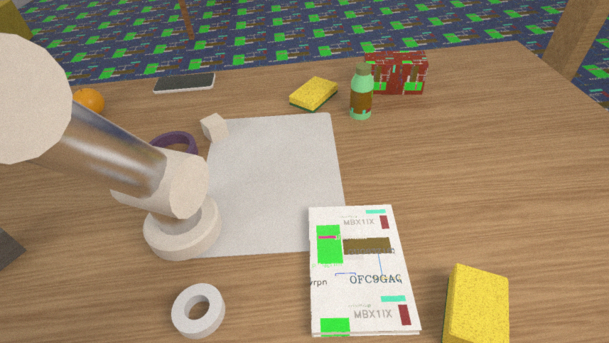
est. distance the book near column 359, row 274 to the sponge near column 313, row 94	43.0cm
est. distance the surface at column 331, row 320 to the surface at column 303, row 67	65.9cm
est. distance the bottle near column 362, row 92 to the cube near column 214, row 128	29.9cm
